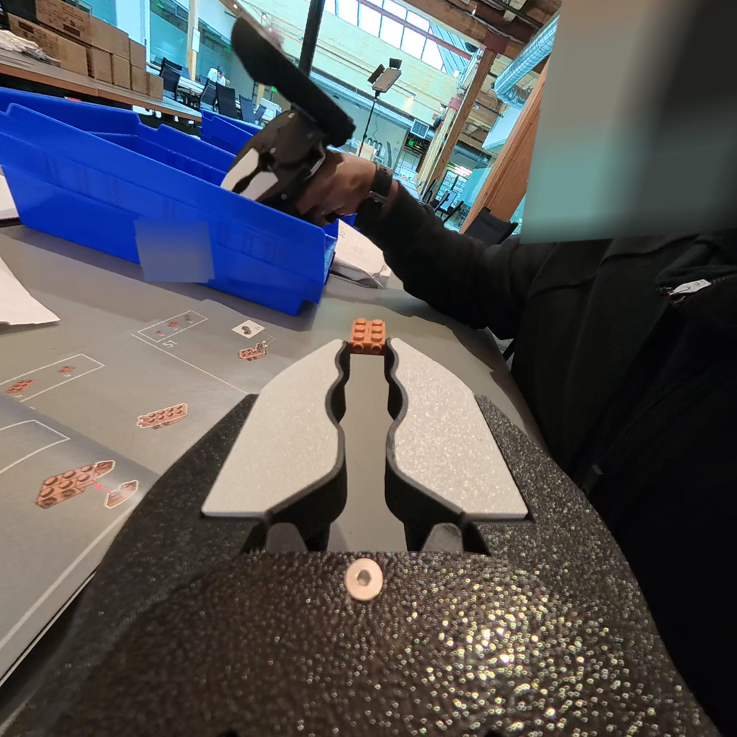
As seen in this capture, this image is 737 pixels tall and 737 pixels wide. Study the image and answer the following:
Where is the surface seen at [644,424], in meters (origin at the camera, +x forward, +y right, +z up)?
(0.243, 0.217, -0.044)

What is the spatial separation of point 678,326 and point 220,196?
1.281ft

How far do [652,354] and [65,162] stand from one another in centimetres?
50.6

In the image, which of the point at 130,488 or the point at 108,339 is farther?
the point at 108,339

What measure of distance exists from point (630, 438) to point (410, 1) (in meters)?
6.436

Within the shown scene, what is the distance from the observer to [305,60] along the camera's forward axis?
115.8 centimetres

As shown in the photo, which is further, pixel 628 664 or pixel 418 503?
pixel 418 503

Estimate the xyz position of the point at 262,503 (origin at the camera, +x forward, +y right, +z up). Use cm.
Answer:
(6.4, -2.2, -2.8)

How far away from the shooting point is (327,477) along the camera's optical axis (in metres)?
0.069

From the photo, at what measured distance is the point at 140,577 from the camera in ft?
0.172

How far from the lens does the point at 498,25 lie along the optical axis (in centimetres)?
413.0

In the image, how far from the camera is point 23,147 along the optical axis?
0.819 ft

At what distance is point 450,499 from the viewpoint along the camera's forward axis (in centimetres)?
6.5

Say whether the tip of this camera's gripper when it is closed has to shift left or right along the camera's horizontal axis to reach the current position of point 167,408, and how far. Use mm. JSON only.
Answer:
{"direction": "left", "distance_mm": 124}

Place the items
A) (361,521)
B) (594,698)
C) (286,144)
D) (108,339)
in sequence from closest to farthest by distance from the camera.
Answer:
(594,698)
(361,521)
(108,339)
(286,144)

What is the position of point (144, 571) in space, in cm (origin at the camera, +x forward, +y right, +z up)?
(5.3, -3.8, -3.5)

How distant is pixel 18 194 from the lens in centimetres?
27.3

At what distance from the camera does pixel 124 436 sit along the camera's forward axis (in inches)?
6.62

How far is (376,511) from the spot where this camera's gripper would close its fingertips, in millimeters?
114

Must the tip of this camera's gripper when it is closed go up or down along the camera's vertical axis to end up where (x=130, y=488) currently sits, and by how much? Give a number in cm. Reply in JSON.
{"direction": "down", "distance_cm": 5.8}

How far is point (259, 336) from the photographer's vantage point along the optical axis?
0.955 ft

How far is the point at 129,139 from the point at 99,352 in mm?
361

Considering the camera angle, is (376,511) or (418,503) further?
(376,511)

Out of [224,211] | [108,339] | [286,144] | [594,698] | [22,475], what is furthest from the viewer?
[286,144]

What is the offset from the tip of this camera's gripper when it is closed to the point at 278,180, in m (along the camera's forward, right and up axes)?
(0.173, -0.091, 0.181)

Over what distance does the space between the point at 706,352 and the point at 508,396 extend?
19.5 cm

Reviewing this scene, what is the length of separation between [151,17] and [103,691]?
25.763ft
